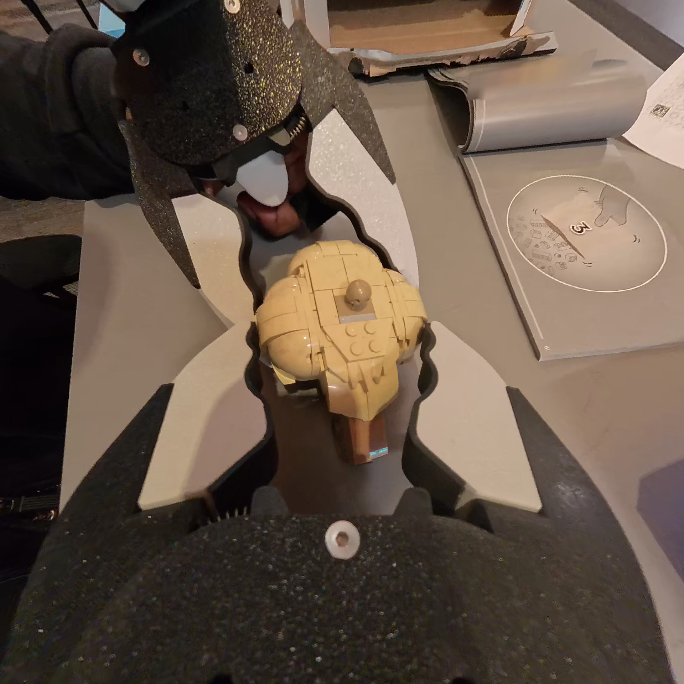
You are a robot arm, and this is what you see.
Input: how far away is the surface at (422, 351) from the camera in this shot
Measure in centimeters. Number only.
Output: 12.7
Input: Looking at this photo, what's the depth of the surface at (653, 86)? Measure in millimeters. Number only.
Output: 261
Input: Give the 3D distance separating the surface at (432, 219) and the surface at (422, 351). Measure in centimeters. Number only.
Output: 14.3
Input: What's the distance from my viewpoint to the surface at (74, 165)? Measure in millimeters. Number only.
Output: 212
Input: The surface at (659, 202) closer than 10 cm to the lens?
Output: No.
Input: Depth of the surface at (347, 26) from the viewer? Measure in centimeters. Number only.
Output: 34.2
